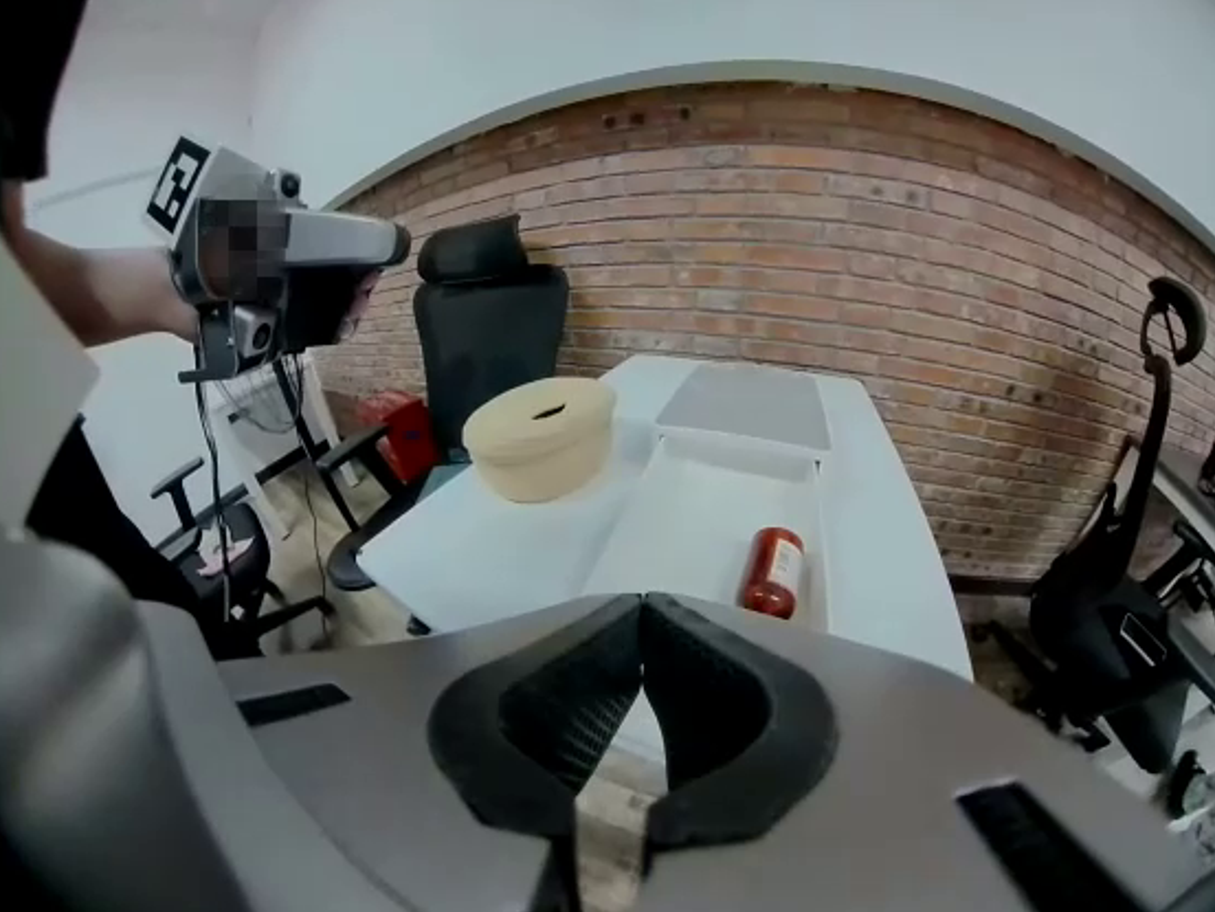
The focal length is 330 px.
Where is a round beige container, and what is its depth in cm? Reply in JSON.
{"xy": [534, 431], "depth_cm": 36.1}
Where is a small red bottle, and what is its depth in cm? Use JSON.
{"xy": [772, 568], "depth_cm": 23.6}
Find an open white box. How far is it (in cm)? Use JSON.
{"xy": [671, 508], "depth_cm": 35.3}
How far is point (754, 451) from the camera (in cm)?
35.3
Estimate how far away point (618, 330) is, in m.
0.943
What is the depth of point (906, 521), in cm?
33.2
